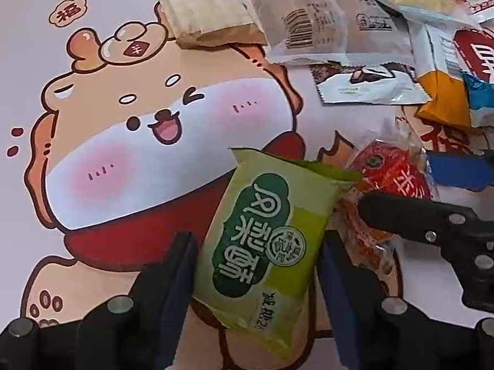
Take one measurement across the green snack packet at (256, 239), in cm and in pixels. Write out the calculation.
Actual size ~ 3.7 cm
Opposite edges: (212, 222), (314, 263)
Apparent size = sqrt((314 - 212)**2 + (263 - 222)**2) = 110 px
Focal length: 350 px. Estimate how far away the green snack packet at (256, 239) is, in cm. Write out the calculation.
Distance = focal length * actual size / apparent size = 350 * 3.7 / 110 = 11.8 cm
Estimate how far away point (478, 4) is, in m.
0.273
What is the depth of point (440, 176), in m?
0.171
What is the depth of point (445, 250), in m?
0.113
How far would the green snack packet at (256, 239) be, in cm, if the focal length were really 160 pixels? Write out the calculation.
Distance = focal length * actual size / apparent size = 160 * 3.7 / 110 = 5.4 cm
